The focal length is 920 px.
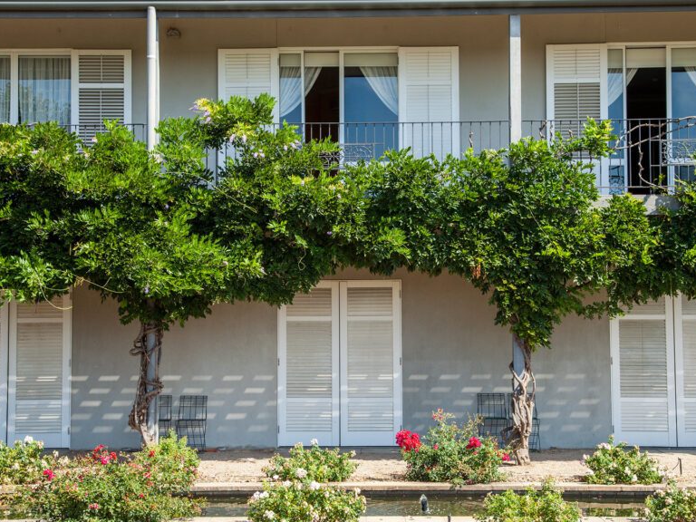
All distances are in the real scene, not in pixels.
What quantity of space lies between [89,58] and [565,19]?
661 centimetres

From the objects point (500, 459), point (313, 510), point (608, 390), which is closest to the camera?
point (313, 510)

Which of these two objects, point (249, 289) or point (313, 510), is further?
point (249, 289)

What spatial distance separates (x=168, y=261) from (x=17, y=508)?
2978mm

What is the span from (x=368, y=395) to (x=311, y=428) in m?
0.90

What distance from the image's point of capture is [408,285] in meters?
12.6

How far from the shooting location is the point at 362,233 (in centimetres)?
1062

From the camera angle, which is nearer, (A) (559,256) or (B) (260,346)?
(A) (559,256)

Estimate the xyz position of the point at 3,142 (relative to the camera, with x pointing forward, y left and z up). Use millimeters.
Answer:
(10320, 3889, 1334)

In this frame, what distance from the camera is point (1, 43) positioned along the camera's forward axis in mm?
12725

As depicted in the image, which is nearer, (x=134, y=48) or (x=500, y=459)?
(x=500, y=459)

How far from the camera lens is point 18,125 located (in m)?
10.7

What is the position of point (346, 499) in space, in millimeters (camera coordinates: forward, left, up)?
(8094, 12, -2110)

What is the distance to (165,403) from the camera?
1250cm

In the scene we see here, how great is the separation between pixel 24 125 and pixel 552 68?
22.8 ft

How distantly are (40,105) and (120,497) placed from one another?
6808mm

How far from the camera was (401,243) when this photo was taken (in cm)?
1058

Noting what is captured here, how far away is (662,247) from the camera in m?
10.9

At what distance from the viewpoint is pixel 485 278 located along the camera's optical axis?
10.9 m

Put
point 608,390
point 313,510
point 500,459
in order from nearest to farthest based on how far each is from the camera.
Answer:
1. point 313,510
2. point 500,459
3. point 608,390

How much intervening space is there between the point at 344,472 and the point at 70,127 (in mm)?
6316

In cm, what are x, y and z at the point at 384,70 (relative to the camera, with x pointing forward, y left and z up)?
(1282, -51, 267)

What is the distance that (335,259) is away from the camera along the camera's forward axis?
36.0ft
